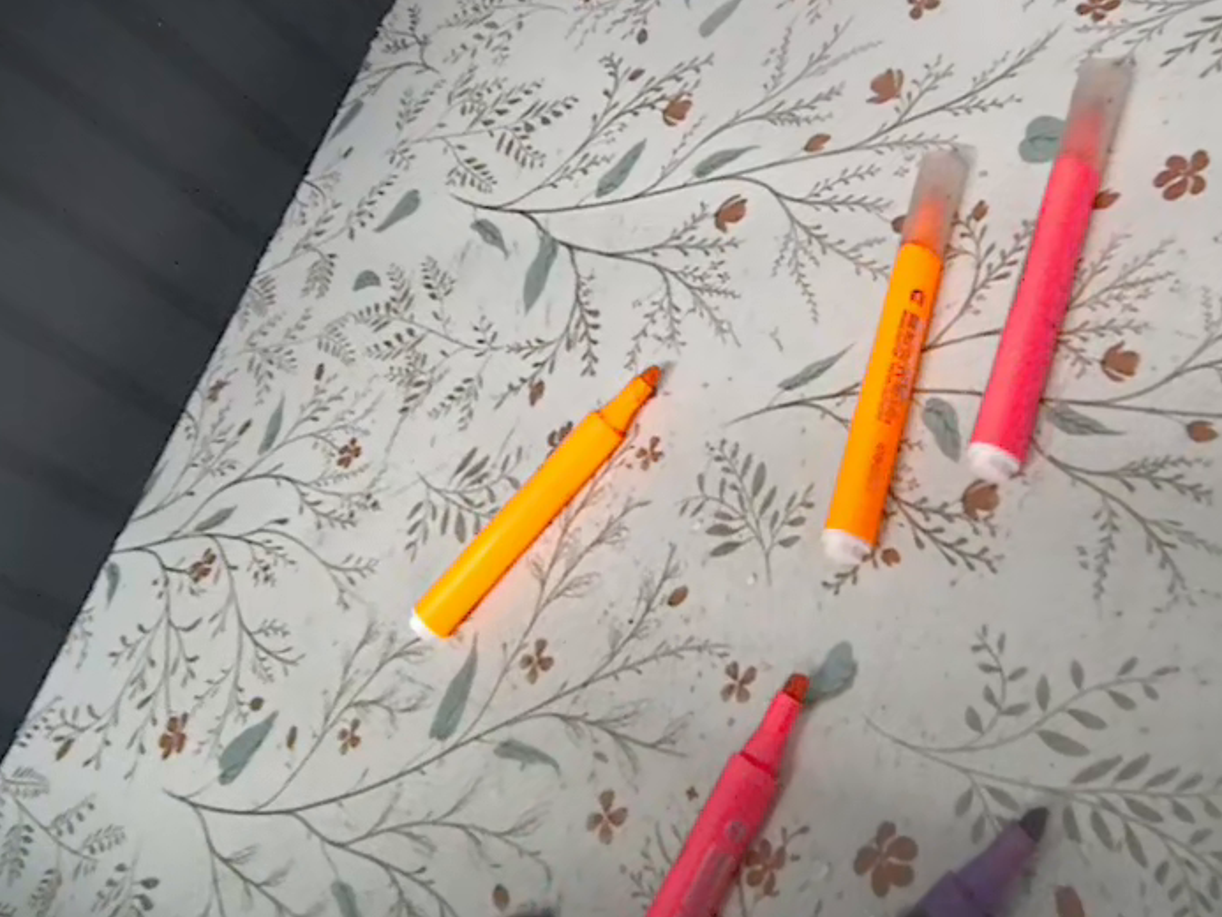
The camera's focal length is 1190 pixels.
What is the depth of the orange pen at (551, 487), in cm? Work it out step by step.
Real span ~ 12.1 cm
Opposite edges: (422, 633), (658, 367)
Apparent span = sqrt((658 - 422)**2 + (633 - 367)**2) = 356 px
Depth = focal length * real span / apparent span = 1190 * 12.1 / 356 = 40.4 cm
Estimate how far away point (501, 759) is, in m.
0.386
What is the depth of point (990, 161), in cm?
40.0
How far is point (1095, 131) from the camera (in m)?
0.368
